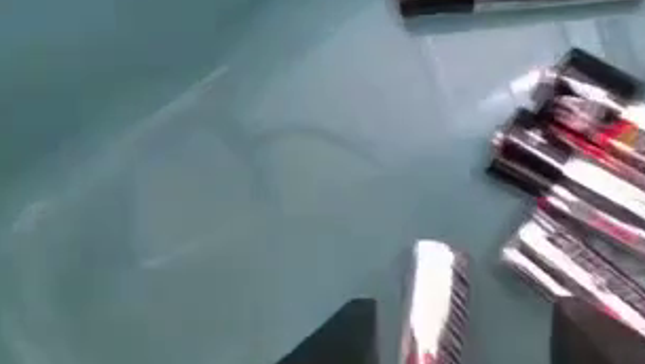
[request] Could you check if the spot at (563, 49) is closer to the camera than 7 centimetres?
[reply] No
[request] Estimate depth: the spot at (352, 56). Answer in cm. Spell it out.
[reply] Fourteen centimetres
[request] I want to know how far the spot at (360, 246) is from the camera. Answer in cm. Spell it out.
[reply] Fourteen centimetres
[request] How far from the spot at (269, 100) is the spot at (136, 34), in cm? Spell it out.
[reply] Three centimetres
[request] From the spot at (220, 214), how far is the spot at (53, 172), in cm? Spell it out.
[reply] Three centimetres
